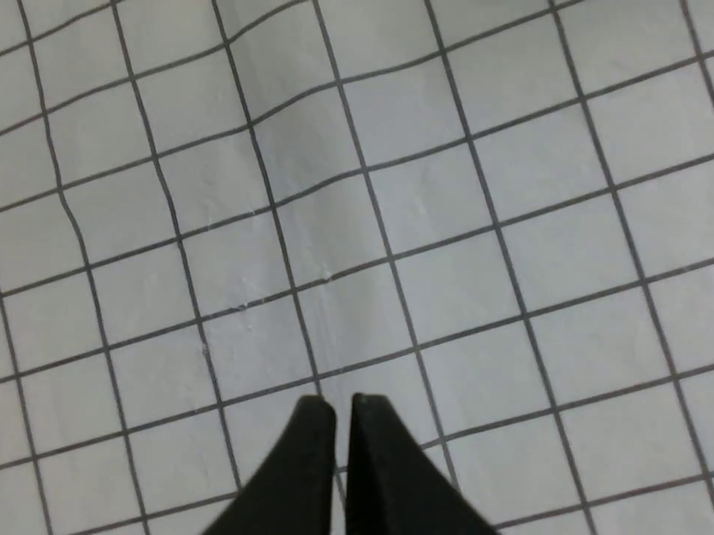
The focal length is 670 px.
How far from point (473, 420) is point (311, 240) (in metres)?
0.10

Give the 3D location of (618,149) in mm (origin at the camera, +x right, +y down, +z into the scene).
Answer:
(109, -49, 286)

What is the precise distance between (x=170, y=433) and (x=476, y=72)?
0.701ft

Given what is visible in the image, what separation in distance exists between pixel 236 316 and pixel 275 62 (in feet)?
0.39

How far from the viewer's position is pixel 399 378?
29.3 cm

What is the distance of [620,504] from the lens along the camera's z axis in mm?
278

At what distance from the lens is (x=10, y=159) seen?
12.92 inches

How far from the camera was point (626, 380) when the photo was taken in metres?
0.28

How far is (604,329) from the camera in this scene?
283mm

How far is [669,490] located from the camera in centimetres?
27.6

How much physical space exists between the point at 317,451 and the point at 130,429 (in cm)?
24.6

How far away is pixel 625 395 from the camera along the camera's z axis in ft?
0.92

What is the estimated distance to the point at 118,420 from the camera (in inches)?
12.29

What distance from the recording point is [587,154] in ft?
0.94

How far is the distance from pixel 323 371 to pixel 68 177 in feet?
0.51

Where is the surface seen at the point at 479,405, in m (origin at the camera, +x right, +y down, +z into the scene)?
(0.052, 0.059, 0.289)

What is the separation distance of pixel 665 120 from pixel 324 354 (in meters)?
0.17

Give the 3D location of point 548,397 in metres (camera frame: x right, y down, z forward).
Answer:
(0.080, 0.054, 0.285)
